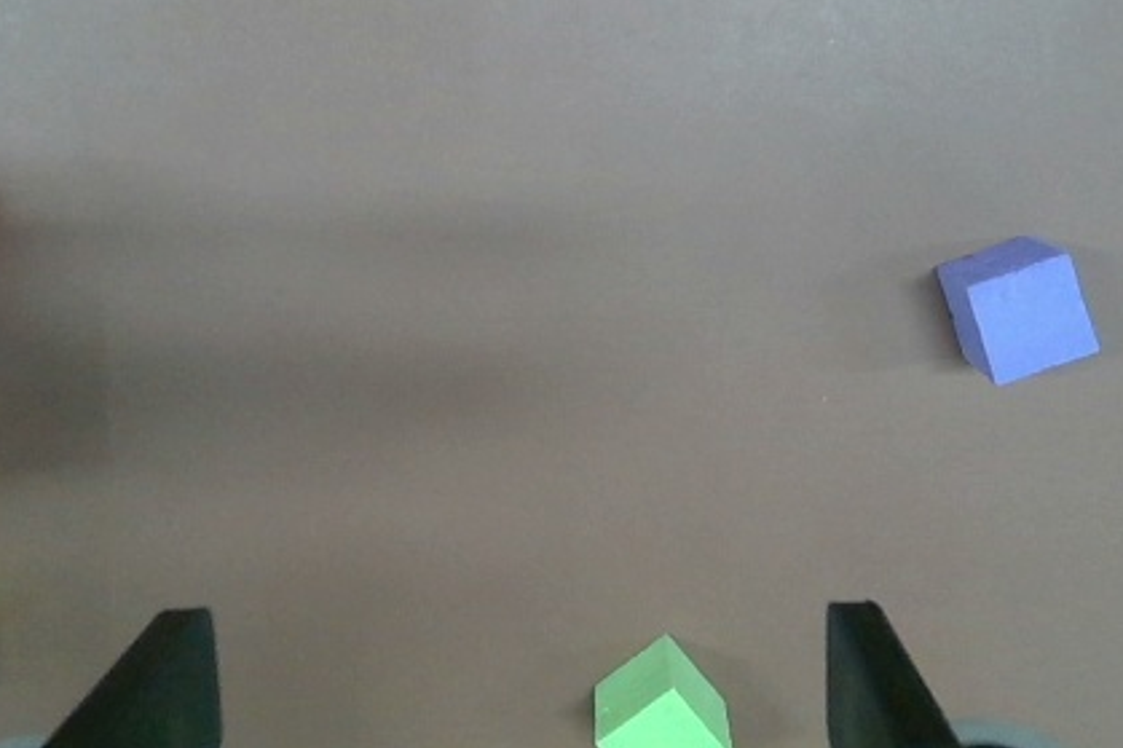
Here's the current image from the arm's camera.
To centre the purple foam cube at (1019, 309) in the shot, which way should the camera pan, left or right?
right

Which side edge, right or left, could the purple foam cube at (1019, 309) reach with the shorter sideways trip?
right

